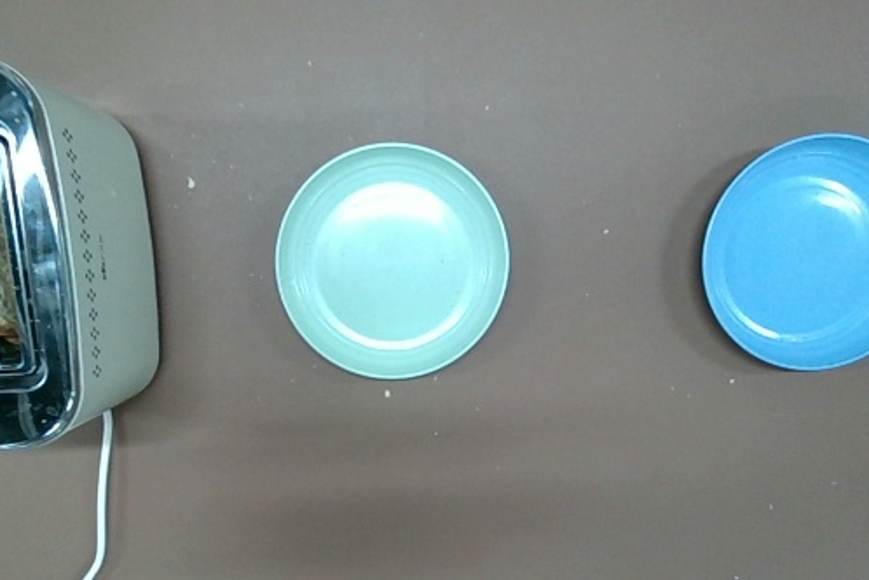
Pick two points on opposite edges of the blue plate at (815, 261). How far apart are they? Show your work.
Physical span ~ 19.7 cm
Edge pixels: (816, 135), (816, 369)
Apparent span = 369 - 135 = 234 px
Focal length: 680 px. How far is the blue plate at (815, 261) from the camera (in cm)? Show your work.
Depth = focal length * physical span / apparent span = 680 * 19.7 / 234 = 57.2 cm
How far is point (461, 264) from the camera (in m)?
0.589
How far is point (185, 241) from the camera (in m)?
0.598
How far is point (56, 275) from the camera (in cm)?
42.8
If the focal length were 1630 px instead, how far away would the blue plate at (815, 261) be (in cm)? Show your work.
Depth = focal length * physical span / apparent span = 1630 * 19.7 / 234 = 137.2 cm
